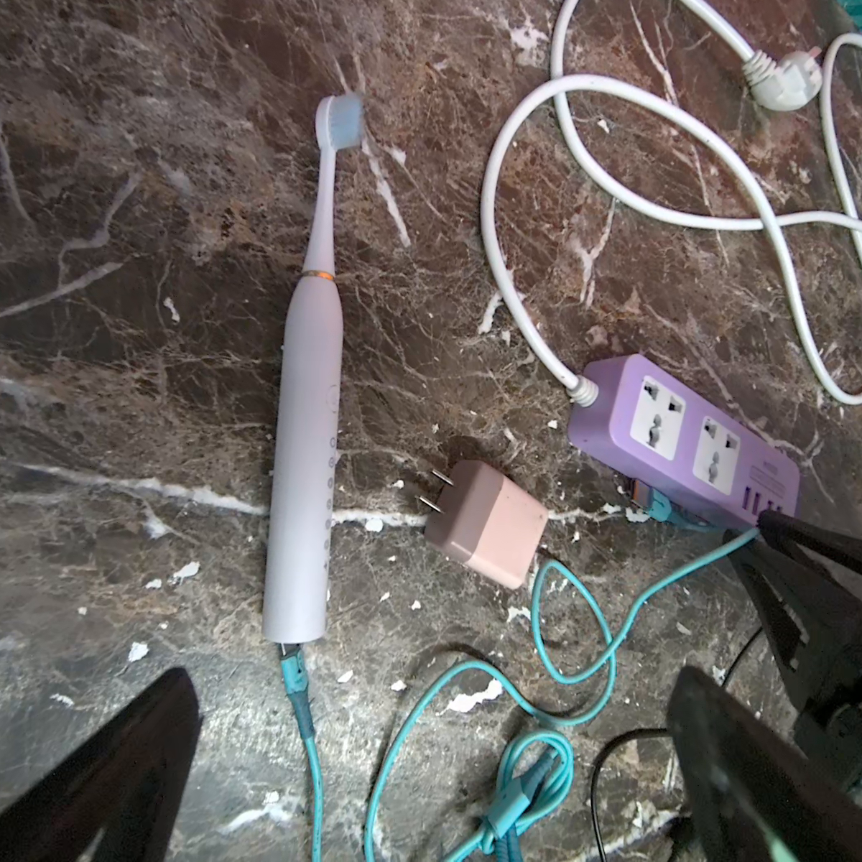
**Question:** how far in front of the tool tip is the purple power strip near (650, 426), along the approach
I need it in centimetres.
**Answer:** 16.3 cm

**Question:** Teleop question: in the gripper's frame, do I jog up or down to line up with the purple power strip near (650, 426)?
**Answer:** down

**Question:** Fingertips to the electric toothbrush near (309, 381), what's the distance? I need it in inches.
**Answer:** 4.9 in

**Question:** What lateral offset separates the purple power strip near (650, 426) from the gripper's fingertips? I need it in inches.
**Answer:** right by 4.6 in

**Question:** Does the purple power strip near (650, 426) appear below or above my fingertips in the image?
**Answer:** above

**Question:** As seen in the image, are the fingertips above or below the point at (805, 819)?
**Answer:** above

